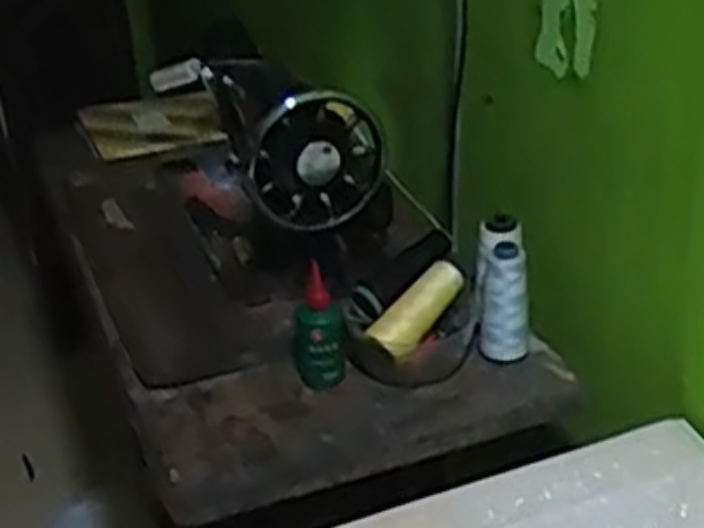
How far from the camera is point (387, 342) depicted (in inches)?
39.64

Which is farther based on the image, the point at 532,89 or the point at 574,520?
the point at 532,89

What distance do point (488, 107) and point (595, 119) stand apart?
200 mm

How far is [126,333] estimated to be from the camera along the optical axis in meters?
1.217

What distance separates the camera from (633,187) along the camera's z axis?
952mm

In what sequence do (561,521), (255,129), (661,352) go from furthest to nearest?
1. (255,129)
2. (661,352)
3. (561,521)

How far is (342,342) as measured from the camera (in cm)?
100.1

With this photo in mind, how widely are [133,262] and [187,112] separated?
434mm

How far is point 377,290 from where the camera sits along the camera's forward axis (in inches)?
41.08

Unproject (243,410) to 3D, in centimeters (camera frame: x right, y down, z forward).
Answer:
(-9.9, 13.3, 99.2)

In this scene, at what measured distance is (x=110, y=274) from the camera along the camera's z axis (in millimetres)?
1219

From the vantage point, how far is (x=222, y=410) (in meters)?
0.996

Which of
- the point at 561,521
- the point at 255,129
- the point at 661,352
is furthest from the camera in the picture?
the point at 255,129

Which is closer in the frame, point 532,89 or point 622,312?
point 622,312

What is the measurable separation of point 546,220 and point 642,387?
22.0 centimetres

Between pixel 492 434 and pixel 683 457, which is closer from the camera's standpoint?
pixel 683 457

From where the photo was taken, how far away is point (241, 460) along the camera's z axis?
0.932 meters

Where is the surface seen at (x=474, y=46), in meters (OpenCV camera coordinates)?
(0.131, -0.231, 1.172)

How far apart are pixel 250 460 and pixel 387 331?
0.585 ft

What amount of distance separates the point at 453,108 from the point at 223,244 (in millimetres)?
307

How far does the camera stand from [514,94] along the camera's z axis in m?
1.151

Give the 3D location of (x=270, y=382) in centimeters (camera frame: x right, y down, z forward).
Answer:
(-7.5, 11.0, 101.3)

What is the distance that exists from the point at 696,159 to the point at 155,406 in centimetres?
52.0
